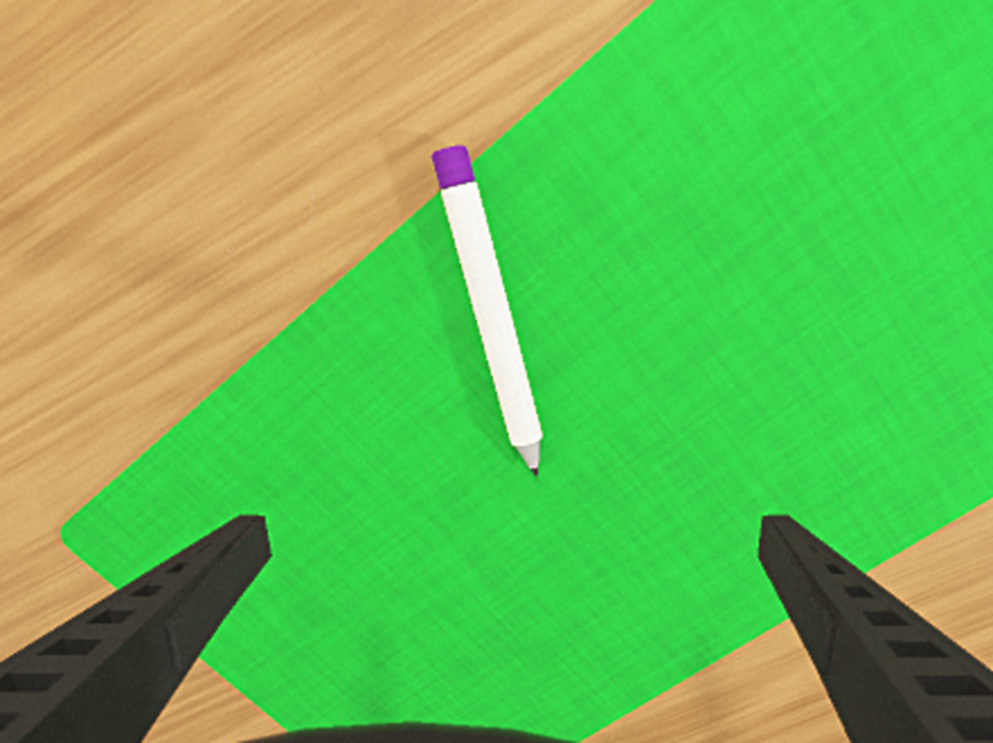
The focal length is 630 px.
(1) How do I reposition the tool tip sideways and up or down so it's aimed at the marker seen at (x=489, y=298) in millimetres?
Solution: Left: 12 mm, then up: 37 mm.
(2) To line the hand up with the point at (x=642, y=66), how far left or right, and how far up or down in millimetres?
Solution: Right: 35 mm, then up: 104 mm.
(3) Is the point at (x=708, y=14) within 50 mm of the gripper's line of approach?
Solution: Nope.
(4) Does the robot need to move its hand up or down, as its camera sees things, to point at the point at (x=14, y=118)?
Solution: Up.
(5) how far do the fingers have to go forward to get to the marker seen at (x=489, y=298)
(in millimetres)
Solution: 81 mm.
